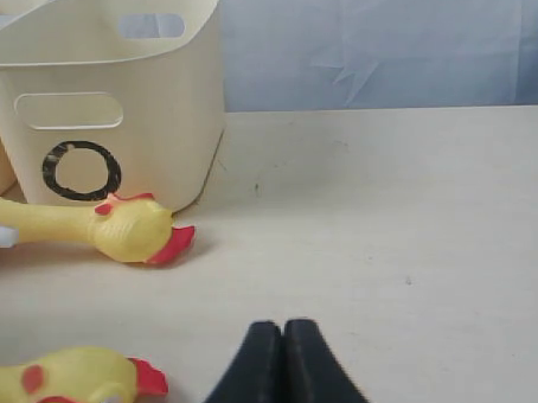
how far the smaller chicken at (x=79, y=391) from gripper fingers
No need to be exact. I'd put it at 223 mm.
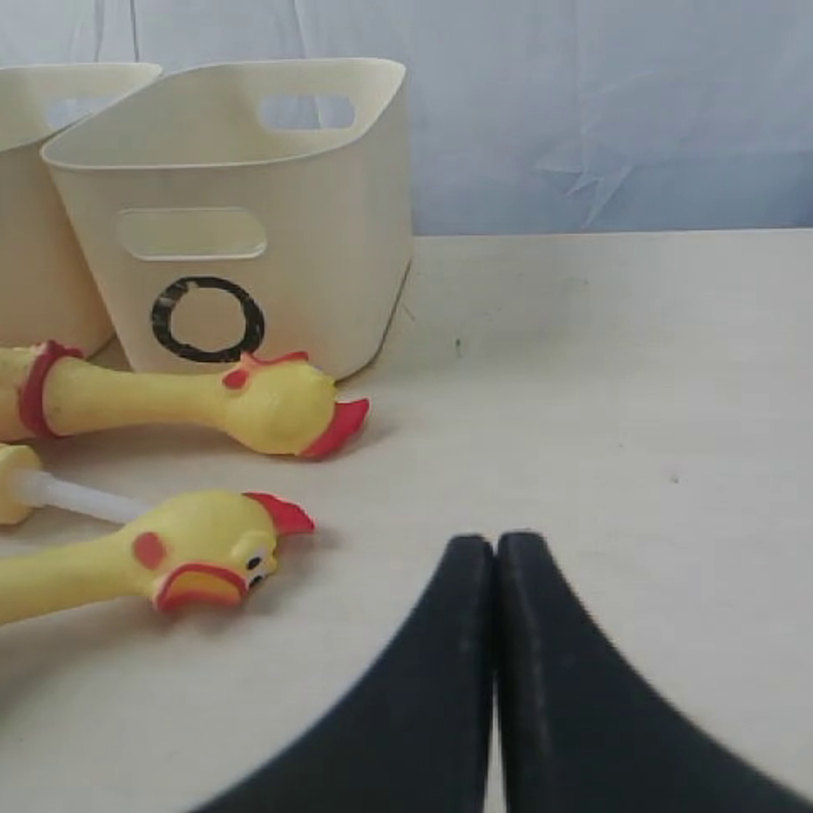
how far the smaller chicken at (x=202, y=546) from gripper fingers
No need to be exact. I'd put it at 254 mm.
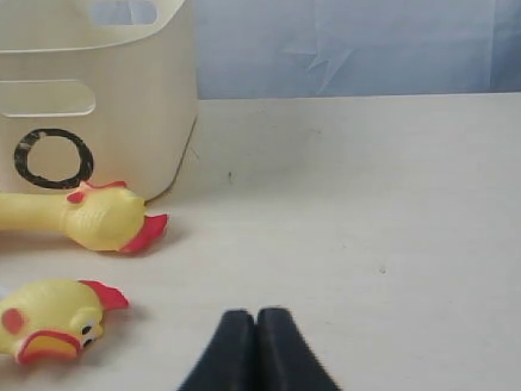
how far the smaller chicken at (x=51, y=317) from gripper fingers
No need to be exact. I'd put it at 253 mm.
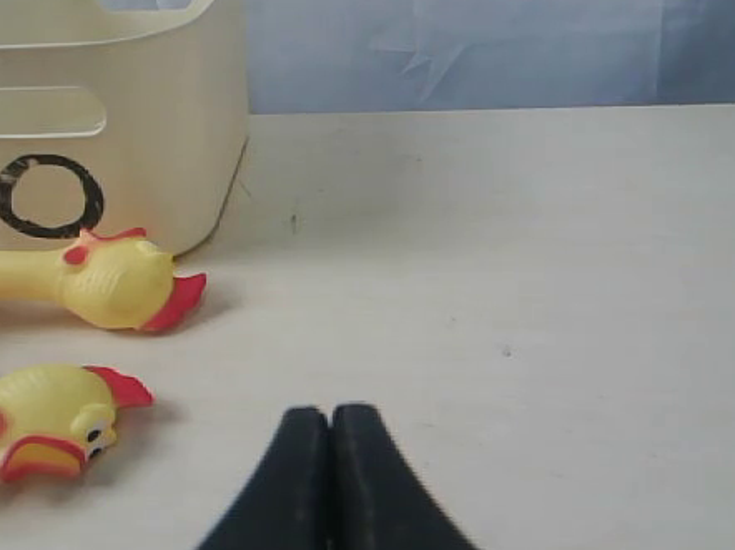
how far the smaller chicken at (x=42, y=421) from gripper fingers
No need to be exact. I'd put it at 254 mm.
